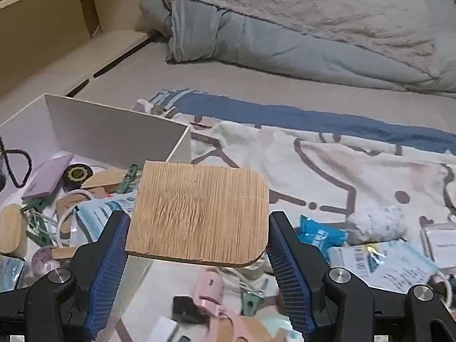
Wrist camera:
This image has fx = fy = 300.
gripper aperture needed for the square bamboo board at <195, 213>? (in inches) Looks like 2.1 inches.
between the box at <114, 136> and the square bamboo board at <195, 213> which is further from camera The box is the more distant one.
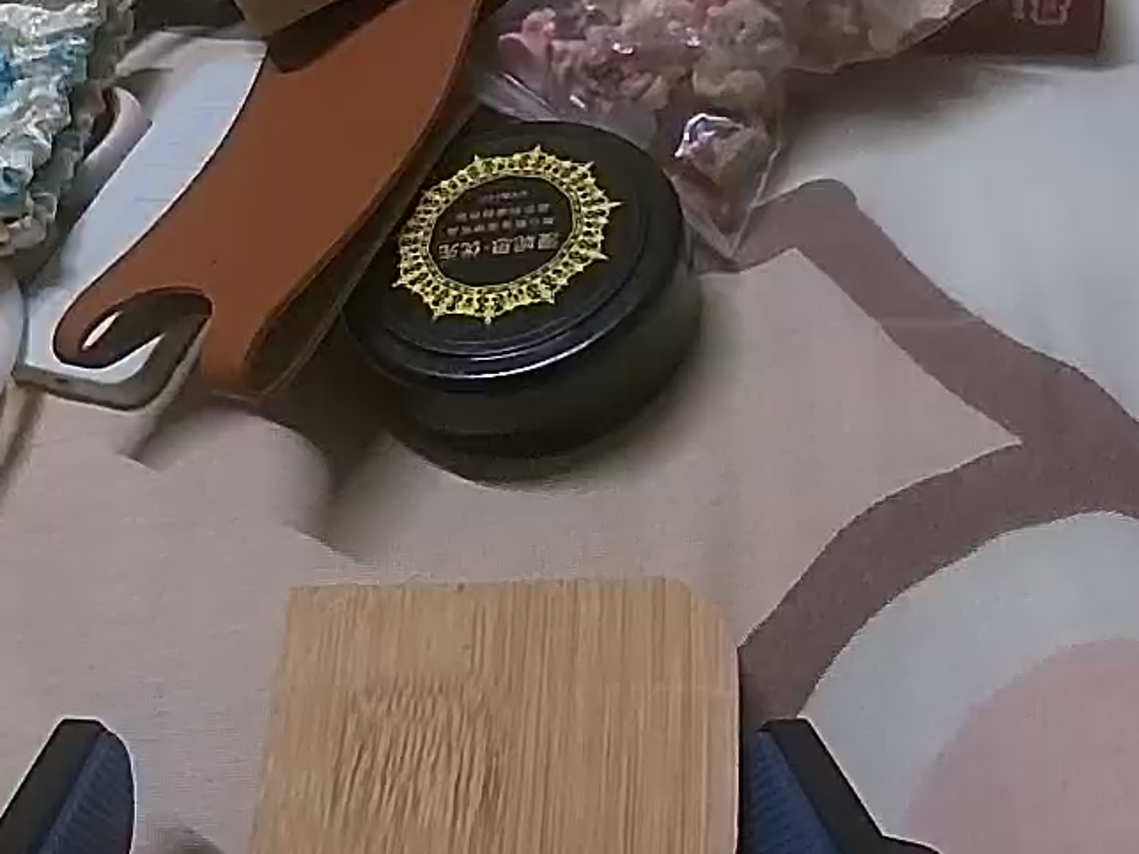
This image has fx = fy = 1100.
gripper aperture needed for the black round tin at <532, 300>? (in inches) Looks like 1.7 inches.
